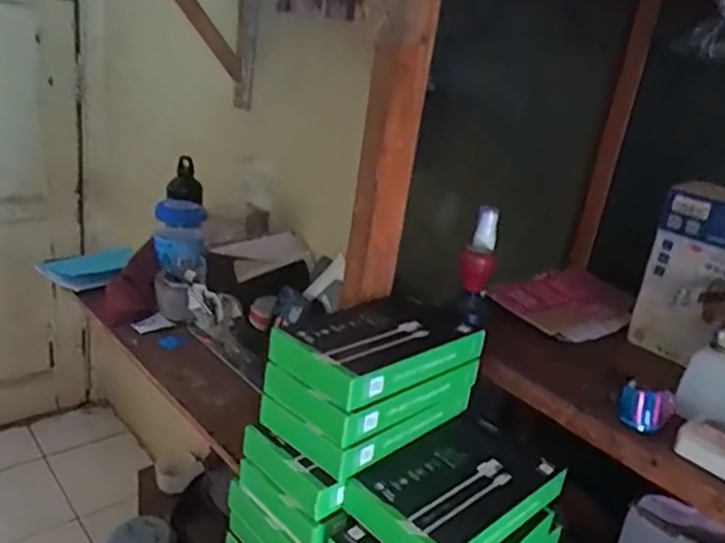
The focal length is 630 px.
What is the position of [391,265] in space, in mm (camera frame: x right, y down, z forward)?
(25, -5, 551)

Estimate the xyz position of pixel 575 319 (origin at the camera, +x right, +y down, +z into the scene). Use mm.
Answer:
(204, 46, 601)

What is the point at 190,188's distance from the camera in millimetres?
1228

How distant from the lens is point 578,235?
756 mm

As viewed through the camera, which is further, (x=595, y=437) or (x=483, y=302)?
(x=483, y=302)

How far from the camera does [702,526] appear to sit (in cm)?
61.1

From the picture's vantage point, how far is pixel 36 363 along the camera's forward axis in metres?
1.68

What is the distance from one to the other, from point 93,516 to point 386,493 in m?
1.46

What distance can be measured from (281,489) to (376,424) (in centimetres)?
8.3

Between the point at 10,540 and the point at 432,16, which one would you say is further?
the point at 10,540

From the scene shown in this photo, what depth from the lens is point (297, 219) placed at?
48.13 inches

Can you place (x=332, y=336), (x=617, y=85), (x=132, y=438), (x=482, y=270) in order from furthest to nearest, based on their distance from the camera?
(x=132, y=438) > (x=617, y=85) > (x=482, y=270) > (x=332, y=336)

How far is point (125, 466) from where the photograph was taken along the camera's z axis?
1711 mm

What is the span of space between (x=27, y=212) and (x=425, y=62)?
1.39 meters

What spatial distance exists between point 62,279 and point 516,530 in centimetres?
86.9

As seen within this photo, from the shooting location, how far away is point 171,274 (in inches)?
43.98

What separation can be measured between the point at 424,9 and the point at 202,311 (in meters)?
0.69

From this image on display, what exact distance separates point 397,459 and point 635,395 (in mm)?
180

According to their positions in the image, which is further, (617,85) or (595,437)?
(617,85)

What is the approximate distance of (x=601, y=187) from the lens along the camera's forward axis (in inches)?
28.73

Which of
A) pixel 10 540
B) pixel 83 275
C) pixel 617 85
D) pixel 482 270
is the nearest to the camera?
pixel 482 270

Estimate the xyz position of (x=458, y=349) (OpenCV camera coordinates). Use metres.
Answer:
(0.077, 0.062, 0.502)

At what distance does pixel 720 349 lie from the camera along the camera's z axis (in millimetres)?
473
